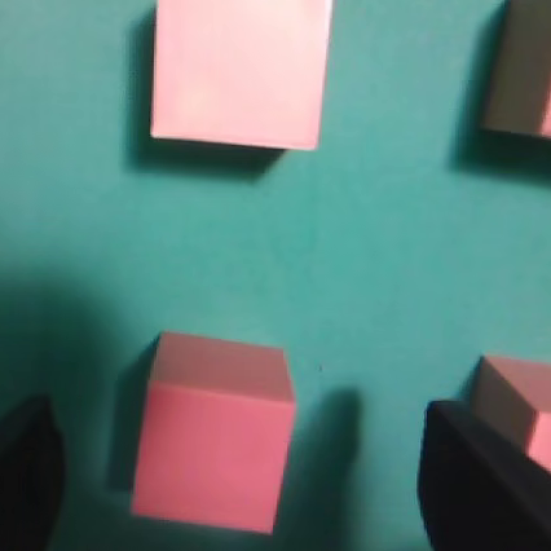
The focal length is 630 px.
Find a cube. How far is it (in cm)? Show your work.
Position in the image: (220, 406)
Edge pixels: (202, 524), (230, 342)
Size in the image = √((230 - 202)² + (524 - 342)²) = 184 px
True size ≈ 4.0 cm
Distance = focal length × true size / size in the image = 630 × 4.0 / 184 = 13.7 cm
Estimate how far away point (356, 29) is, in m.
0.140
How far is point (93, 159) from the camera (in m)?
0.147
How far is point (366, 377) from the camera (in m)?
0.160
